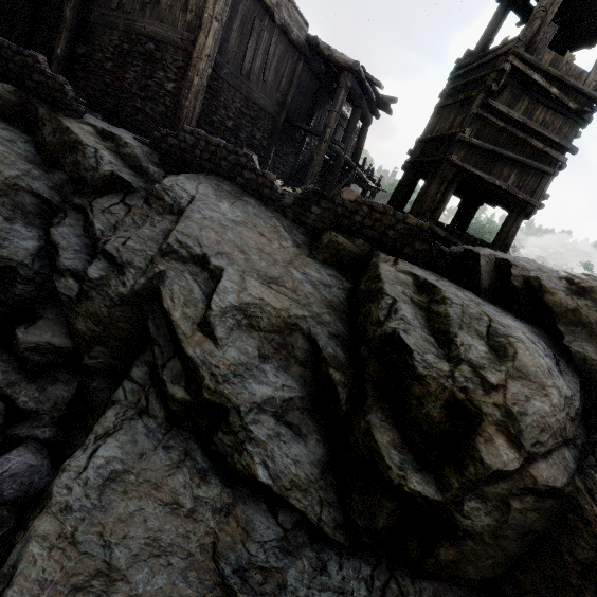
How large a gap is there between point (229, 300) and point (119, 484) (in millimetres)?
2689

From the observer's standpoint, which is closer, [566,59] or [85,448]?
[85,448]

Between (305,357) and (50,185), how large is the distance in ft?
20.0

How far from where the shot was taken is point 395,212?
6.52m

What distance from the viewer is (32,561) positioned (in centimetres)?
331

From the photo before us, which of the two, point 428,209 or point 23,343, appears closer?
point 23,343

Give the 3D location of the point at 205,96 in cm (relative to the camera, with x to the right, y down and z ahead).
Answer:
(-270, -585, 992)

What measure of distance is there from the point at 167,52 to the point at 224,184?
17.7 feet

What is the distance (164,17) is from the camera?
9.38m

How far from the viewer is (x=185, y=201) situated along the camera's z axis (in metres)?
6.44

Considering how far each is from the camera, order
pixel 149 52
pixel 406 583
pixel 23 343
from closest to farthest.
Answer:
pixel 406 583, pixel 23 343, pixel 149 52

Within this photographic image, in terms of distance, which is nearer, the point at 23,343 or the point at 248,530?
the point at 248,530

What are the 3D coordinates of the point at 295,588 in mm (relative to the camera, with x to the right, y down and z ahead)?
(-34, 3435, 3949)

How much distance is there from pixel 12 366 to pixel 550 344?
8470mm

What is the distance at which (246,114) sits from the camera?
1177 centimetres

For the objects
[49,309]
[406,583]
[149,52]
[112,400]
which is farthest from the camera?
[149,52]

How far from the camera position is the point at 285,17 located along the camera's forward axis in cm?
1139

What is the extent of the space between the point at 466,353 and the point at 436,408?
73 cm

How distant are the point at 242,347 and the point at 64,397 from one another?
128 inches

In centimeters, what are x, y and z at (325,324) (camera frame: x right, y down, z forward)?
(43, 43, 550)

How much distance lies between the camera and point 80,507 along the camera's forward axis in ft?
12.2

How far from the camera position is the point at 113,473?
4043mm

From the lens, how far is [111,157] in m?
6.93
